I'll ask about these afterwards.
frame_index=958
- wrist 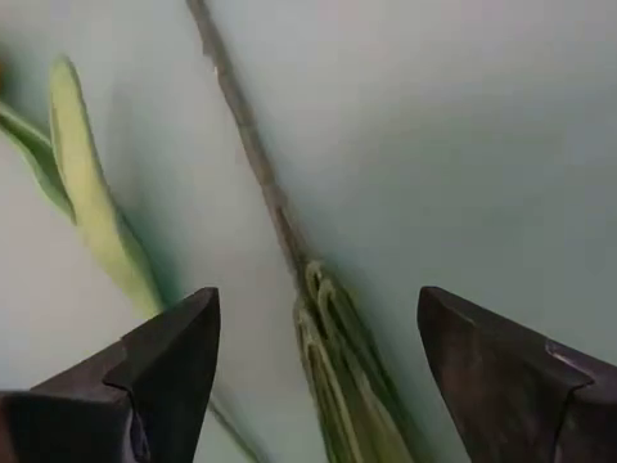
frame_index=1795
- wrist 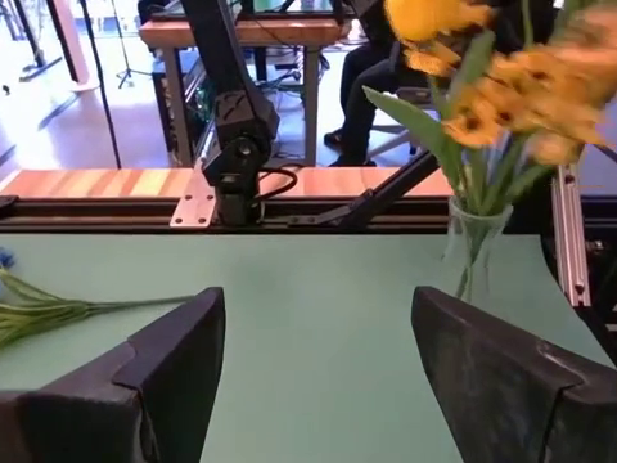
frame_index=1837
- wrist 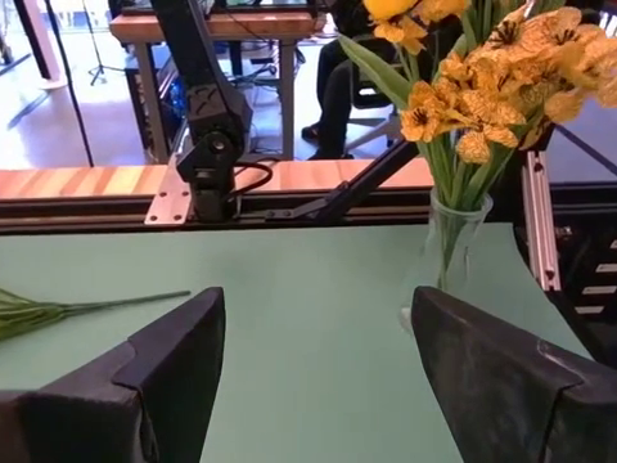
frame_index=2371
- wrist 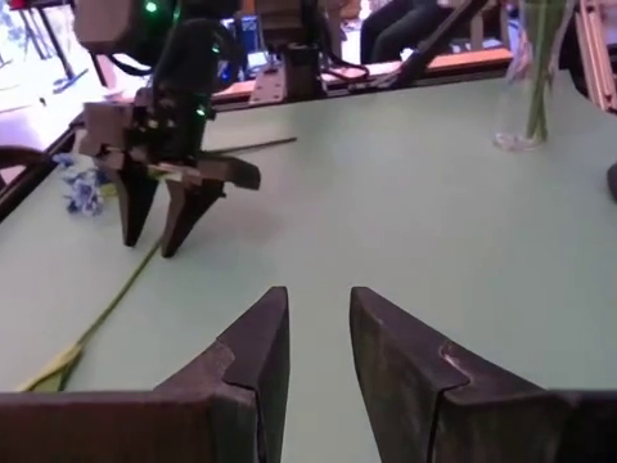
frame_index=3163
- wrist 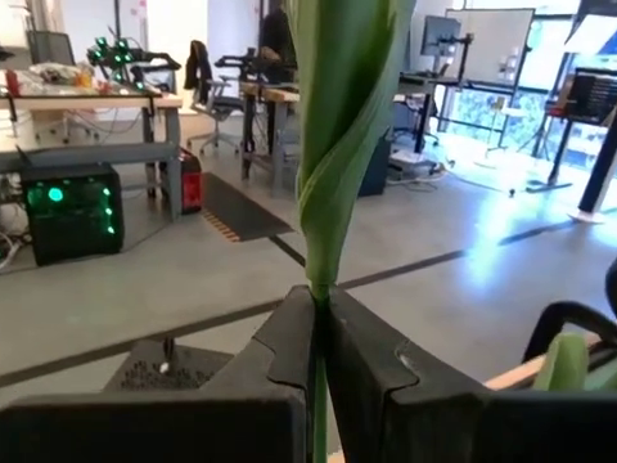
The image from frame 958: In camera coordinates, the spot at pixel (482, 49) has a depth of 12.6cm.
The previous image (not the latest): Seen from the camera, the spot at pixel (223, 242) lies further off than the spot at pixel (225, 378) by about 32.8cm.
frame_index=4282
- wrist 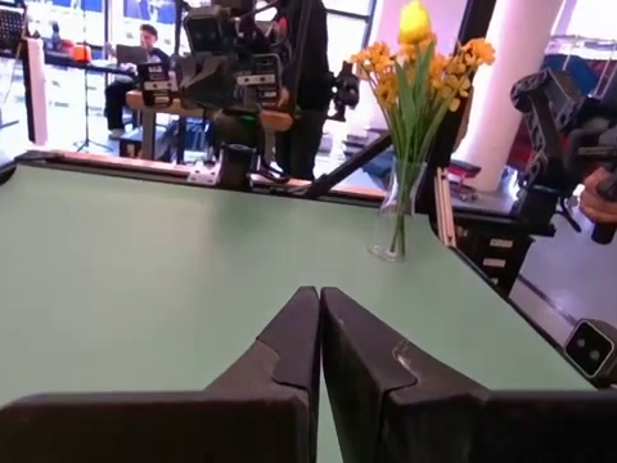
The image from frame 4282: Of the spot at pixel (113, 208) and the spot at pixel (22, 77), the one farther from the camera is the spot at pixel (22, 77).
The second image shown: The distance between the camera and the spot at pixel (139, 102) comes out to 305.5cm.
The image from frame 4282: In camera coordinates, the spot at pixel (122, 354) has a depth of 33.5cm.
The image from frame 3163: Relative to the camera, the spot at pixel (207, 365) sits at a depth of 86.6cm.
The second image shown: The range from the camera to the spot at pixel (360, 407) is 34.6cm.
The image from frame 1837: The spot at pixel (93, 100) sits 295.2cm from the camera.
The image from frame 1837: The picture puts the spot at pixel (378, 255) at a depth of 47.6cm.
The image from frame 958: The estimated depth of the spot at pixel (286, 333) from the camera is 16.1cm.
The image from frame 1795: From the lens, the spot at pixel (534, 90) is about 22.4cm away.
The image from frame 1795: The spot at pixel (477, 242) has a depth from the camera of 32.9cm.
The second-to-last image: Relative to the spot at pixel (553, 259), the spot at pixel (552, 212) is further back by 79.1cm.
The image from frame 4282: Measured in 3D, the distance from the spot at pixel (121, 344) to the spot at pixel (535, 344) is 42.9cm.
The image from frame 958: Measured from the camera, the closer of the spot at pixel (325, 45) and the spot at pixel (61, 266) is the spot at pixel (325, 45).
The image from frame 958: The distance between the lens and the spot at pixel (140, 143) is 14.9cm.
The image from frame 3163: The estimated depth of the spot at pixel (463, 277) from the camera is 249.7cm.
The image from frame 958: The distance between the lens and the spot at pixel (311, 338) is 15.1cm.
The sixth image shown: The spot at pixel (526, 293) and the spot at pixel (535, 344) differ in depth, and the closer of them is the spot at pixel (535, 344).
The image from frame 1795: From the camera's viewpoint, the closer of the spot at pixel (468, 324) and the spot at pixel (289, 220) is the spot at pixel (468, 324).
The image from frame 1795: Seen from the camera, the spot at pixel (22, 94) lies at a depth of 317.6cm.
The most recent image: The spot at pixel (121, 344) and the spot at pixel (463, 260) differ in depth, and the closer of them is the spot at pixel (121, 344).
